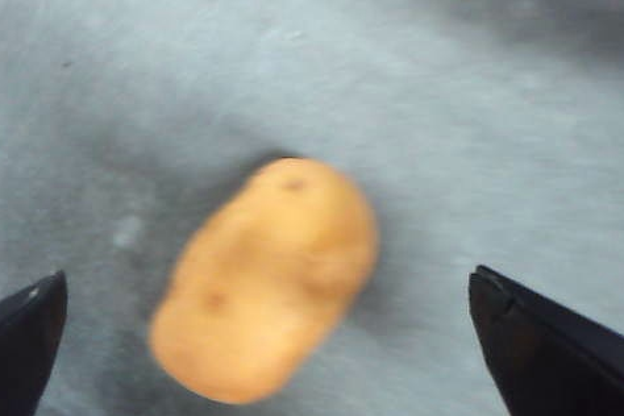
lateral correction for the potato = right 3 mm
axial distance tip to the potato = 66 mm
